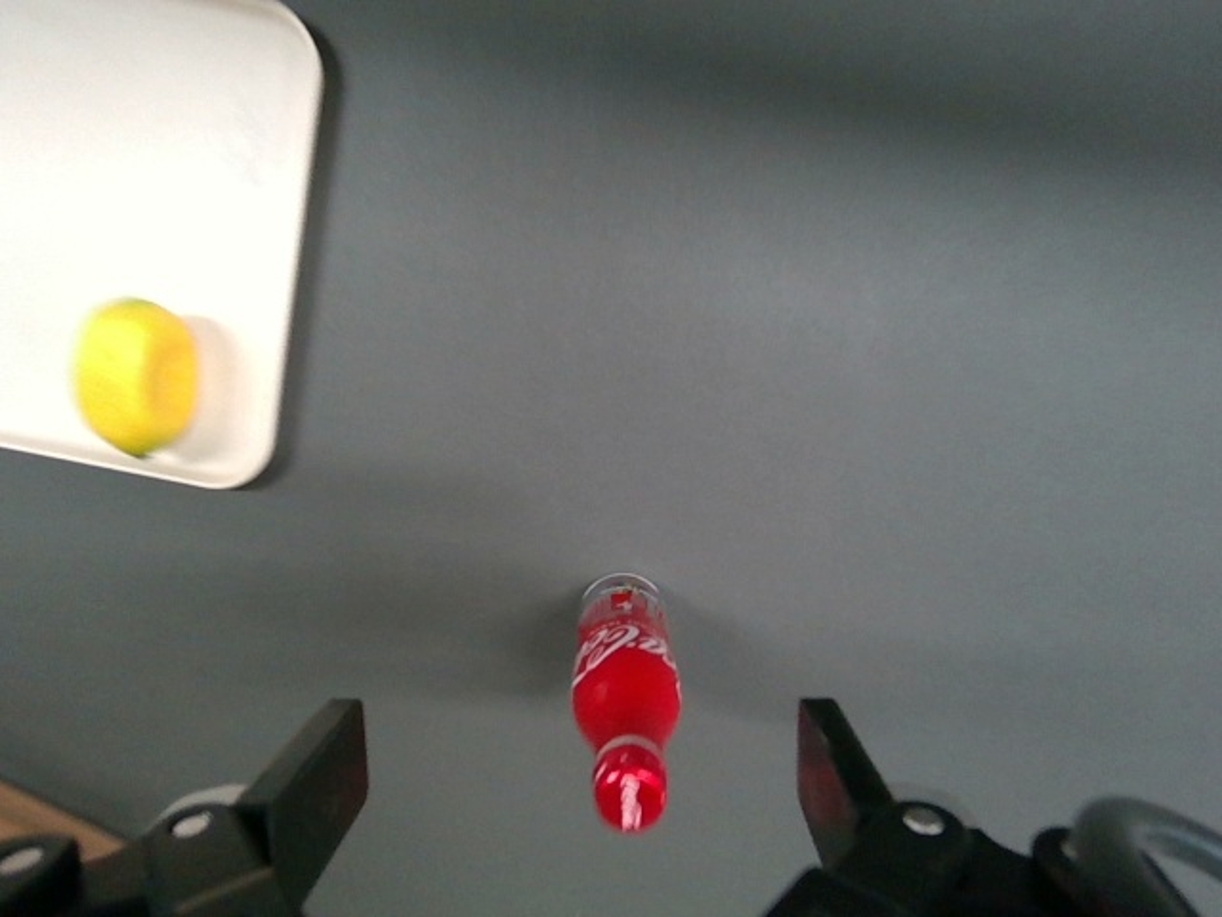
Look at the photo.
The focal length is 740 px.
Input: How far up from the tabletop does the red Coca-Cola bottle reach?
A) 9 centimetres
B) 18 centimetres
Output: B) 18 centimetres
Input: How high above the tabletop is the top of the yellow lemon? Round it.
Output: 5 centimetres.
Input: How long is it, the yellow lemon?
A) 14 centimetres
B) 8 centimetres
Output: B) 8 centimetres
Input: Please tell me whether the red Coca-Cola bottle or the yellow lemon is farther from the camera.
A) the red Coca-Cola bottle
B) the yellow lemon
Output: B) the yellow lemon
